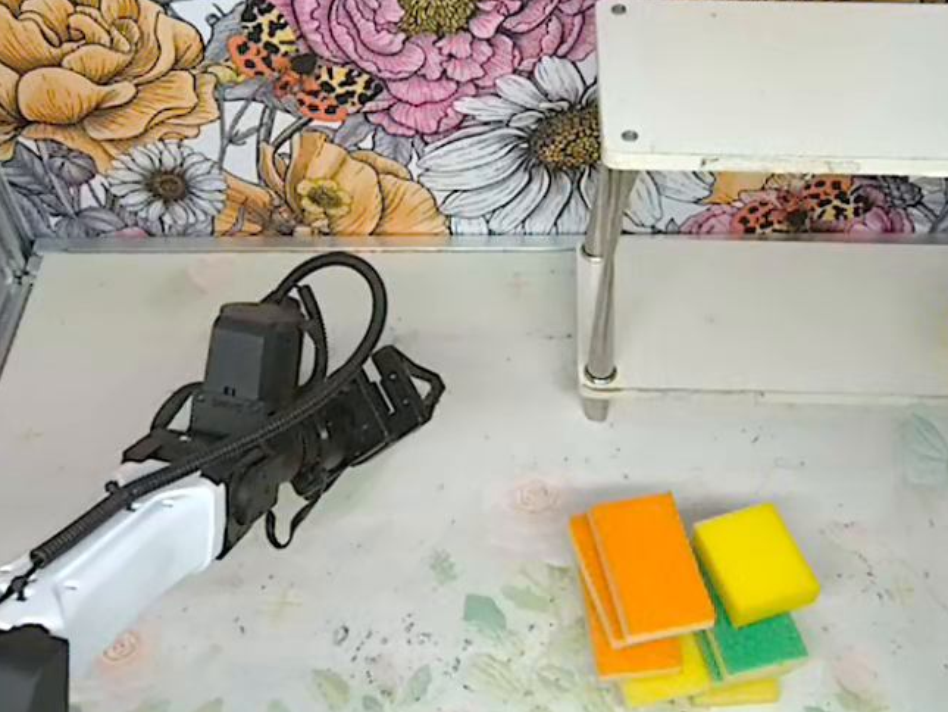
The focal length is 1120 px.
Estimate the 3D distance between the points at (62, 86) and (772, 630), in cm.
85.6
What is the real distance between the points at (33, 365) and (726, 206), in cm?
76.7
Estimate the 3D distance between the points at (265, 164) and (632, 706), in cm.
68.4
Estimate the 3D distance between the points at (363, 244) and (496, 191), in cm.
16.7
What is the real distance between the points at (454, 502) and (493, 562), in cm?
6.9
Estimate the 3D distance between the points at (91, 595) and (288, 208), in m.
0.785
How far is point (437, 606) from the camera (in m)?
0.968
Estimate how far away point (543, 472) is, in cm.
105.7
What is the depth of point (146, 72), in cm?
112.0
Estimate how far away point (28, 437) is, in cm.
109.3
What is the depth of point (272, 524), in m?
0.759
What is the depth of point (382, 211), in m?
1.266
